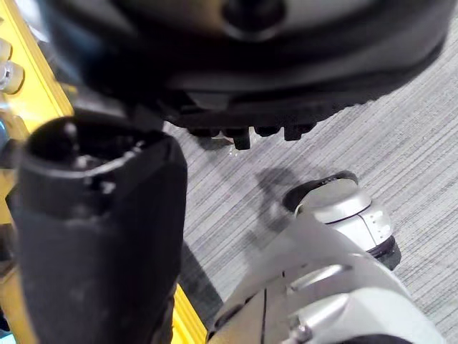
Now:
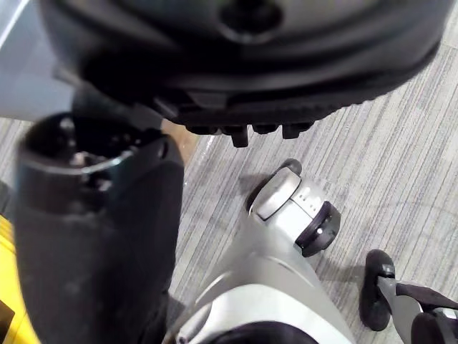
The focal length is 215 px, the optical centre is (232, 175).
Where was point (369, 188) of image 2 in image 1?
[425, 236]
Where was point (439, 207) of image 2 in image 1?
out of view
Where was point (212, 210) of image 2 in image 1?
[248, 191]
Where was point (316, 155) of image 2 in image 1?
[380, 179]
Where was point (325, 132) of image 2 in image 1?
[402, 158]
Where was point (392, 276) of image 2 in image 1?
hidden
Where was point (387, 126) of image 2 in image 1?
out of view
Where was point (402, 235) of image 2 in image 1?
[437, 298]
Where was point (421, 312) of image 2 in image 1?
out of view
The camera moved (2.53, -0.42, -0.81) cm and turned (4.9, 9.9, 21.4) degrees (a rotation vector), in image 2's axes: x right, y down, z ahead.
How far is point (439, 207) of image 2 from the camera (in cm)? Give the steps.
Match in image 1: out of view, so can't triangulate
Estimated depth: about 56.5 cm
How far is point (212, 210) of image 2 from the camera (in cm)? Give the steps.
Match in image 1: (248, 191)
Lens distortion: small
Corrected for the turn = (248, 191) rotated by (-4.9, -9.9, -21.4) degrees = (220, 209)
Parallax in x = 220 - 212 = 8 px, too small to triangulate
Estimated depth: about 63.7 cm
